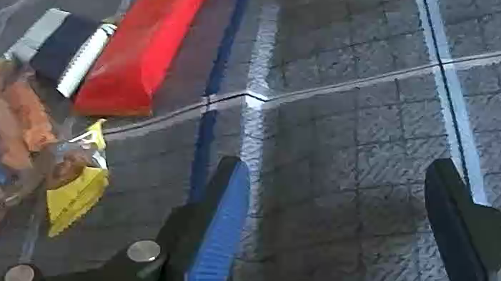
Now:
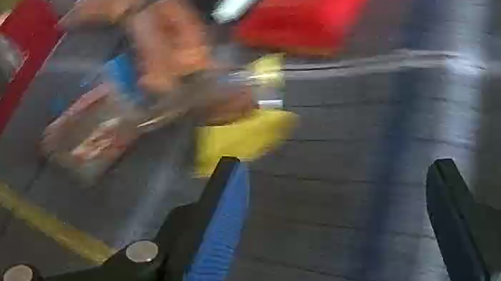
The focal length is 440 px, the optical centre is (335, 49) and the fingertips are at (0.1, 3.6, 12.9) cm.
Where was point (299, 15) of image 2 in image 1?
[118, 81]
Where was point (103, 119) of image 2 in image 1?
out of view
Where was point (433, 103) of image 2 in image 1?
[229, 140]
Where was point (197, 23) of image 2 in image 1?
[43, 102]
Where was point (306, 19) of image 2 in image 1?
[123, 83]
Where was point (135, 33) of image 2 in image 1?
out of view
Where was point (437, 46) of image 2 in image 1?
[234, 88]
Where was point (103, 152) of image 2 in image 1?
out of view
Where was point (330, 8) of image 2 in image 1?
[143, 70]
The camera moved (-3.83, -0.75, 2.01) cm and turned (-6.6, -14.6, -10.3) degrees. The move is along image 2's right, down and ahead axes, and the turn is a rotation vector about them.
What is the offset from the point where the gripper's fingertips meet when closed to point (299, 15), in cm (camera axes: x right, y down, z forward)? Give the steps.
In image 1: (118, 81)
Lens distortion: too large to triangulate
Depth: about 20.9 cm
Right of the camera = (x - centre x) * depth / focal length = (299 - 335) * 20.9 / 440 = -1.7 cm
Down from the camera = (y - centre y) * depth / focal length = (15 - 49) * 20.9 / 440 = -1.6 cm
From the fingertips = (right, down, depth) - fingertips = (-1.7, -1.6, 20.9) - (0.1, 3.6, 12.9) = (-1.8, -5.2, 8.0) cm
Would closing now pinch that exact spot? no
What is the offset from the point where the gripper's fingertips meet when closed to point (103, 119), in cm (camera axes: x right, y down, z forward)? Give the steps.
In image 1: out of view, so can't triangulate
Depth: about 19.2 cm
Right of the camera: about -11.3 cm
Down from the camera: about 3.4 cm
From the fingertips = (right, down, depth) - fingertips = (-11.3, 3.4, 19.2) - (0.1, 3.6, 12.9) = (-11.4, -0.2, 6.3) cm
Would closing now pinch that exact spot? no
